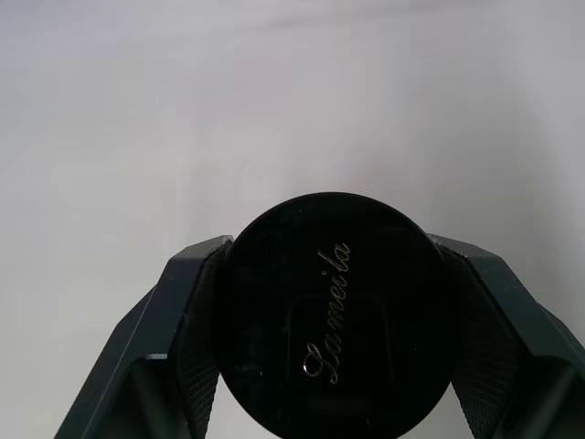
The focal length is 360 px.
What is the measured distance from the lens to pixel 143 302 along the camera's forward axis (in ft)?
0.208

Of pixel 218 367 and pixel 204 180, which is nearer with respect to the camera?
pixel 218 367

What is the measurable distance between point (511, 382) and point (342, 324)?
0.029 metres

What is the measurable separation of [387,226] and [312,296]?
21 mm

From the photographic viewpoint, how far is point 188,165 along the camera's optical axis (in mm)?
162

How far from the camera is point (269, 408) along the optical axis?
67 mm

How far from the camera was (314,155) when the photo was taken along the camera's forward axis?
15.7 cm

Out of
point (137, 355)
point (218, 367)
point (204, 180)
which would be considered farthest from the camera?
point (204, 180)

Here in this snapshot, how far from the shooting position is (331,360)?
0.223 feet

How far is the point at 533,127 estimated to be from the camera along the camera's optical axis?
0.151m

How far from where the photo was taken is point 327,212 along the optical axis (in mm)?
76

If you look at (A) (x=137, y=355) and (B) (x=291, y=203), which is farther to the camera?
(B) (x=291, y=203)

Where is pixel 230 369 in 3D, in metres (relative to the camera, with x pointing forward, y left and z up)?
(0.070, 0.012, -0.030)

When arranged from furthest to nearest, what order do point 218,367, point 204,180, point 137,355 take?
point 204,180
point 218,367
point 137,355

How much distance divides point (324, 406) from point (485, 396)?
0.094 ft

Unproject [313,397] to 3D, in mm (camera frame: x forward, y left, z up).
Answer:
(67, -4, -34)

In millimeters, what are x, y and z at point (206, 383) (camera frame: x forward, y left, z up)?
(68, 16, -32)

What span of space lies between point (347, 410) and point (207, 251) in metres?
0.041

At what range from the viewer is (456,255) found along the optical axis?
0.074 meters

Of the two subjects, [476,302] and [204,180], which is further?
[204,180]

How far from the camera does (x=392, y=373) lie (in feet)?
0.223
